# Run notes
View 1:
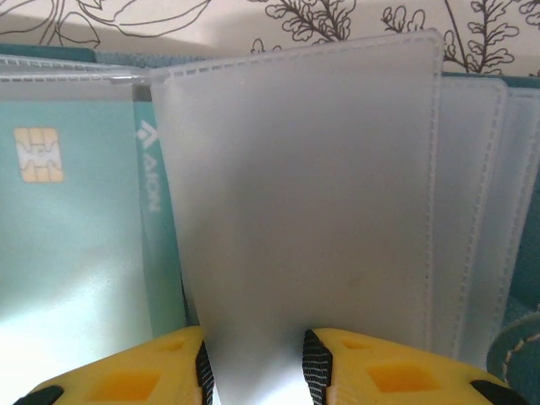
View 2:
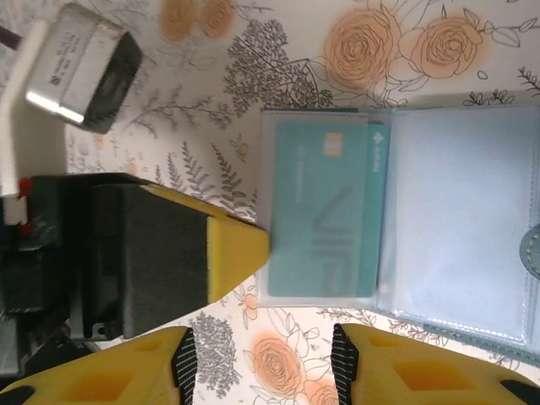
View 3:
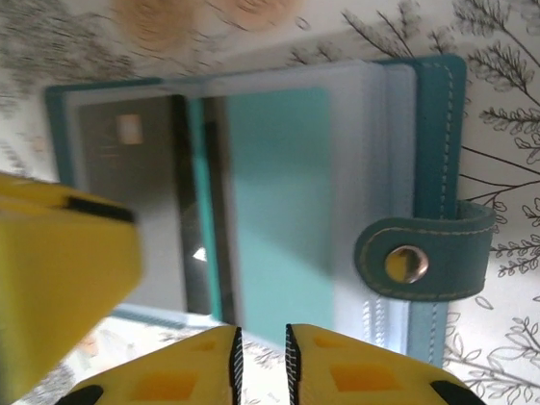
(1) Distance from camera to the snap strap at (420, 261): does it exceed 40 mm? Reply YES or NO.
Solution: YES.
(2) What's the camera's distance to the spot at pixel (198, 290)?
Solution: Depth: 147 mm.
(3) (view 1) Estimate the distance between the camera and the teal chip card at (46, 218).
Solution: 78 mm or so.
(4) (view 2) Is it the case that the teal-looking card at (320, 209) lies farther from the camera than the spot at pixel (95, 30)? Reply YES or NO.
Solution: YES.
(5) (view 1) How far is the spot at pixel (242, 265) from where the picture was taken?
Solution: Roughly 77 mm.
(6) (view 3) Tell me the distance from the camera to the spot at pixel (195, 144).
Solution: Depth: 130 mm.
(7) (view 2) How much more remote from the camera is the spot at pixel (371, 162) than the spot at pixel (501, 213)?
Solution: Close to 28 mm.
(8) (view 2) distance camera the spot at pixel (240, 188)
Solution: About 245 mm from the camera.
